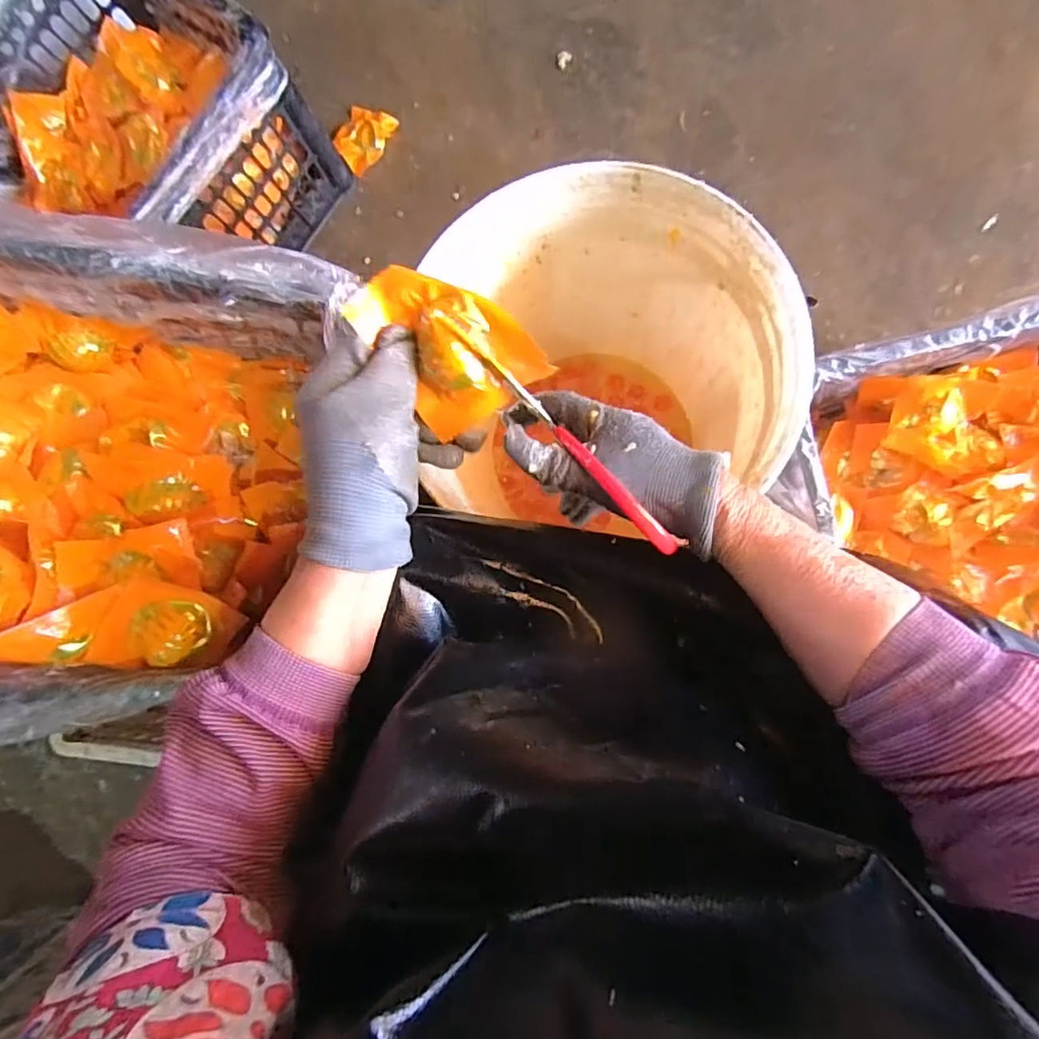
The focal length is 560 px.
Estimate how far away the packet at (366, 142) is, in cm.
84.3
